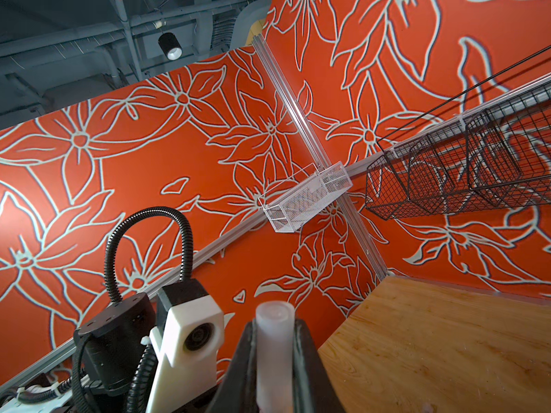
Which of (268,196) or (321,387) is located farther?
(268,196)

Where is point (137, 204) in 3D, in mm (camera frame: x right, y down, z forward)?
(-387, -7, 649)

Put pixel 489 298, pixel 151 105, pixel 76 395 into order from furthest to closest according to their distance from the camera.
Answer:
pixel 151 105
pixel 489 298
pixel 76 395

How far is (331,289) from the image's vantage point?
83.2 centimetres

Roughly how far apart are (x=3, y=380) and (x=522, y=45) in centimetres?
116.1

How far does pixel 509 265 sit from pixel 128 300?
0.741 m

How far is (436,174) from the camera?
0.546 m

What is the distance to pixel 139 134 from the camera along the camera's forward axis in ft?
2.196

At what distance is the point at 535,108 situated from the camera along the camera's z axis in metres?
0.367

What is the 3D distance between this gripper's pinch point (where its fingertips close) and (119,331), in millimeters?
181

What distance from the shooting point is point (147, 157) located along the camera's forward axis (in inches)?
26.39

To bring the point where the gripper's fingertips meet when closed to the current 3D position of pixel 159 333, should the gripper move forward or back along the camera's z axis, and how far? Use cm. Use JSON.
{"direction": "forward", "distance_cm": 7.1}

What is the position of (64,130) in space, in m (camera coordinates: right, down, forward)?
(-0.561, -0.190, 0.609)

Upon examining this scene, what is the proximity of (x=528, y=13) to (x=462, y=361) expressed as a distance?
57.2 centimetres

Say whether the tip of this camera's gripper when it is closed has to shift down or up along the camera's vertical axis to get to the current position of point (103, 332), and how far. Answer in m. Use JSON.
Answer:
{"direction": "down", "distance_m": 0.053}

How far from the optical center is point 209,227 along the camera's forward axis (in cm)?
70.8

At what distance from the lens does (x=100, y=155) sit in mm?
630

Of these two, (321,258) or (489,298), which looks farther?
(321,258)

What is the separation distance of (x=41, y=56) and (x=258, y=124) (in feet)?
7.190

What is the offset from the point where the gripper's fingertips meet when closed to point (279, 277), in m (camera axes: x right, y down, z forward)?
(0.013, 0.172, 0.674)

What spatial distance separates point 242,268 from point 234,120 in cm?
45.6

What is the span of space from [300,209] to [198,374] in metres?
0.509

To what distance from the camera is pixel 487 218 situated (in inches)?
20.41

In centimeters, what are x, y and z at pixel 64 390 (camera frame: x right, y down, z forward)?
(-34.4, 28.1, 38.4)

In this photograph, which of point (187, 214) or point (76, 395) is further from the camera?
point (187, 214)

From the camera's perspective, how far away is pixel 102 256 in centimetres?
60.8

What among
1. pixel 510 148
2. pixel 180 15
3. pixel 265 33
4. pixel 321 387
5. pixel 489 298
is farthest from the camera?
pixel 180 15
